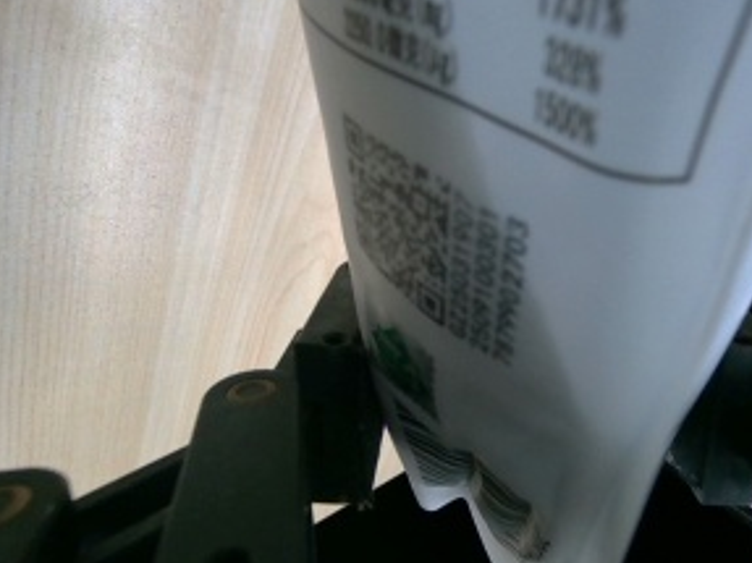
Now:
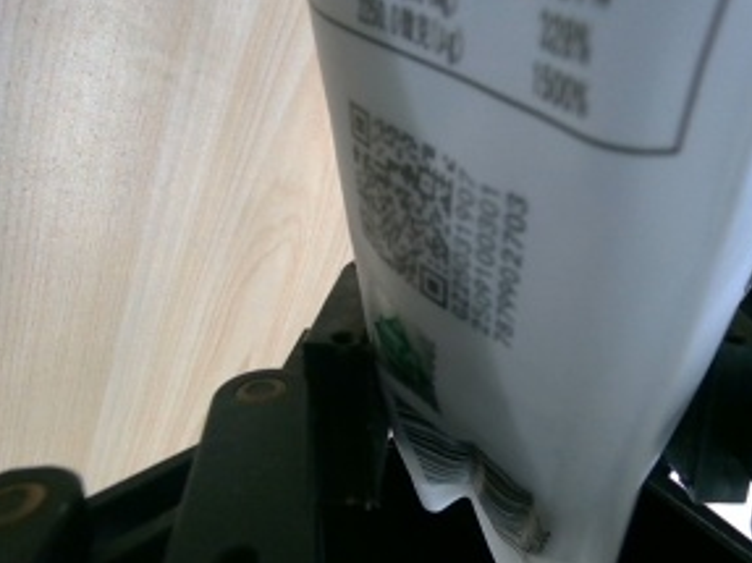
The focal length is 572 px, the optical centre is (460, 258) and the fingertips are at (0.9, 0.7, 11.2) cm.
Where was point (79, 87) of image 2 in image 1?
[108, 111]
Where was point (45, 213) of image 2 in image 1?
[81, 240]
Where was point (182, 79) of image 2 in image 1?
[208, 98]
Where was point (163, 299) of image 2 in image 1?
[200, 322]
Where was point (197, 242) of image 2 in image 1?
[231, 262]
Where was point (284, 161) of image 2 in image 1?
[313, 176]
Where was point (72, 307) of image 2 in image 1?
[110, 333]
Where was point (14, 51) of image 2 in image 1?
[44, 78]
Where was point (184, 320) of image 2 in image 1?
[221, 342]
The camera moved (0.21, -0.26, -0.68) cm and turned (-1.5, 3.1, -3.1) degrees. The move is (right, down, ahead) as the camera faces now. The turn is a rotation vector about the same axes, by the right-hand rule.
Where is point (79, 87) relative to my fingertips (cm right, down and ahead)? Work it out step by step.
Same point in image 1: (108, 111)
Lens distortion: small
Without the rotation = (108, 111) rotated by (1.5, -3.1, 3.1) degrees = (70, 69)
Disparity in y = 69 − 87 = -18 px
Pixels from centre = 69 − 258 = -189 px
Depth = (focal length × move down − pixels from centre × move ahead) / disparity = (572 × (-0.26) − (-189) × (-0.68)) / (-18) = (-148.72 − 128.52) / (-18) = -277.24 / (-18) = 15.4 cm
Right of the camera ≈ -10.4 cm
Down from the camera ≈ -4.7 cm
From the fingertips = (right, down, depth) − fingertips = (-10.4, -4.7, 15.4) − (0.9, 0.7, 11.2) = (-11.3, -5.4, 4.2) cm
Between the fingers? no
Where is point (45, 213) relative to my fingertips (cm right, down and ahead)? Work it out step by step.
Same point in image 1: (81, 240)
Lens distortion: small, but the parallax is too slight for a reliable depth
Depth by eye ≈ 17.5 cm
Right of the camera = (x − centre x) × depth / focal length = (45 − 460) × 17.5 / 572 = -12.7 cm
Down from the camera = (y − centre y) × depth / focal length = (213 − 258) × 17.5 / 572 = -1.4 cm
From the fingertips = (right, down, depth) − fingertips = (-12.7, -1.4, 17.5) − (0.9, 0.7, 11.2) = (-13.6, -2.1, 6.3) cm
Between the fingers? no
